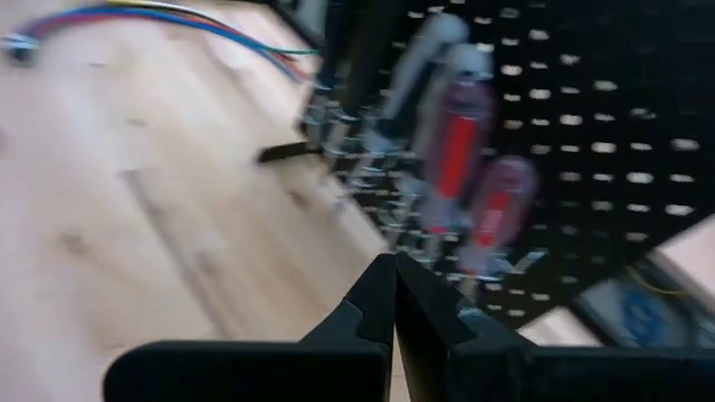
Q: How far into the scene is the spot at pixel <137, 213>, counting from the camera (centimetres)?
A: 29 cm.
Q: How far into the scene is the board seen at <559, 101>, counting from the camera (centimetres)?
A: 22 cm.
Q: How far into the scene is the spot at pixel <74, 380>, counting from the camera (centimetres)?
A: 21 cm.
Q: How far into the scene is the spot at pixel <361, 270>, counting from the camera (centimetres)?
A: 35 cm.
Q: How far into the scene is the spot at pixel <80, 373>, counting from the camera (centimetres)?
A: 21 cm.
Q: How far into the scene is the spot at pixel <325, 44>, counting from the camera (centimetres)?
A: 28 cm.
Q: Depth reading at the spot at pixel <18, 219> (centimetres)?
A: 25 cm.
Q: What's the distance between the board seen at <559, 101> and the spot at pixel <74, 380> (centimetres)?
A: 34 cm.
